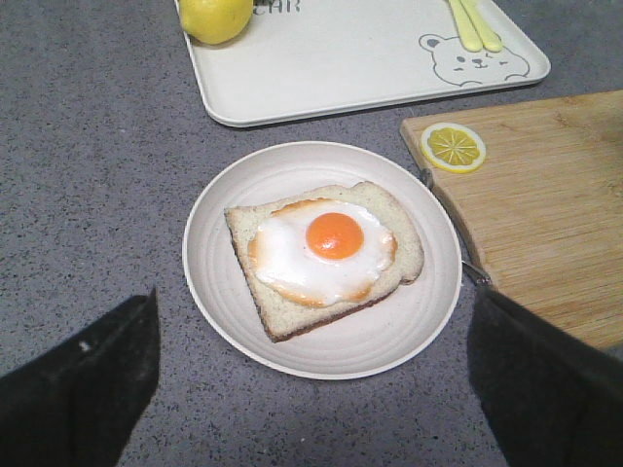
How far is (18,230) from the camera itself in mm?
352

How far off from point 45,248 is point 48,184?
0.200 feet

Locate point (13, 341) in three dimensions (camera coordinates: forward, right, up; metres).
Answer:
(0.304, -0.189, -0.082)

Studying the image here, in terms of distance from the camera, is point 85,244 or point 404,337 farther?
point 85,244

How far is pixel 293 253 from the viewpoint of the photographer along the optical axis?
333 mm

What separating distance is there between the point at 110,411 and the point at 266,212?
27.4cm

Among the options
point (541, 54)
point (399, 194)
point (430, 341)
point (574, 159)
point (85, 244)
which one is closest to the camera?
point (430, 341)

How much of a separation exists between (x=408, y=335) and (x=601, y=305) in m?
0.145

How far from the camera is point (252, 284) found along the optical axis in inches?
12.82

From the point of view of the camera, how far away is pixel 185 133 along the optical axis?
0.427m

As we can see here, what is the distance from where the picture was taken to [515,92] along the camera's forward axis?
50.6cm

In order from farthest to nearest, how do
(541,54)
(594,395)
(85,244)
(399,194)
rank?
(541,54)
(399,194)
(85,244)
(594,395)

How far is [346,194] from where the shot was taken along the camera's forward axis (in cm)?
37.3

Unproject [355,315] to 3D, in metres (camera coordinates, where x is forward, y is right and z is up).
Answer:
(0.334, 0.030, -0.073)

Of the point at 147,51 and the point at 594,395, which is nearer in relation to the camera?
the point at 594,395

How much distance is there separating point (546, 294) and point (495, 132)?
0.167m

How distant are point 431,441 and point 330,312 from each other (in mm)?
97

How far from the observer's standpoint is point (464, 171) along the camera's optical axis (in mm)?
410

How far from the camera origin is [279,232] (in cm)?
34.1

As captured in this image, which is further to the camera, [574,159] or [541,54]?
[541,54]

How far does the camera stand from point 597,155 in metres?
0.440

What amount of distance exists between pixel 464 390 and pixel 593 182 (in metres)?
0.231

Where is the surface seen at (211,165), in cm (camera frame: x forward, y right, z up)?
(40.7, -8.6, 3.9)
